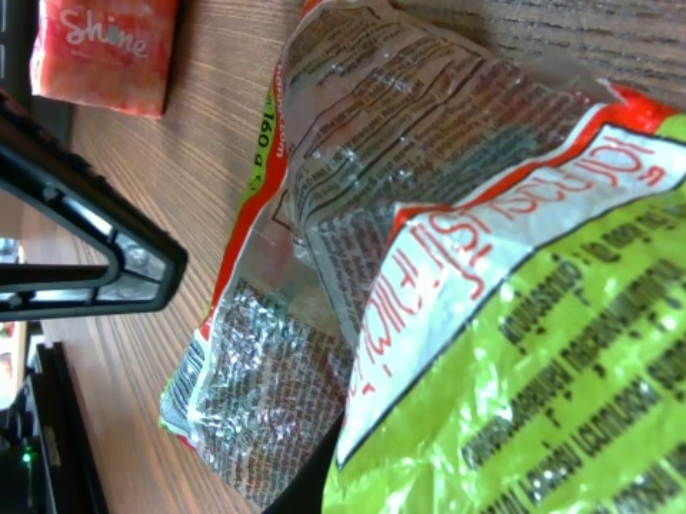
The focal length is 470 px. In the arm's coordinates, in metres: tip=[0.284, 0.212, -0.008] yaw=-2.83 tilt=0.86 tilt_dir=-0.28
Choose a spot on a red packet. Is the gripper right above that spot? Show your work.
Red packet: pixel (106, 37)
Where the gripper would land: (430, 414)
Offset right in the image ≈ -0.163 m
Offset up in the image ≈ 0.128 m
Image right, in the arm's axes = (cos(yaw), sin(yaw)) = (cos(-2.83), sin(-2.83)) = (-0.952, -0.307)
Image up, in the arm's axes = (-sin(yaw), cos(yaw)) = (0.307, -0.952)
Move = offset right × image right + offset up × image up = -0.163 × (-0.952, -0.307) + 0.128 × (0.307, -0.952) = (0.194, -0.072) m
Target = tip + move = (0.284, 0.212) + (0.194, -0.072) = (0.478, 0.140) m
Distance to move = √(0.194² + (-0.072)²) = 0.207 m
Lined up (within 0.02 m)? 0.207 ≥ 0.02, so no
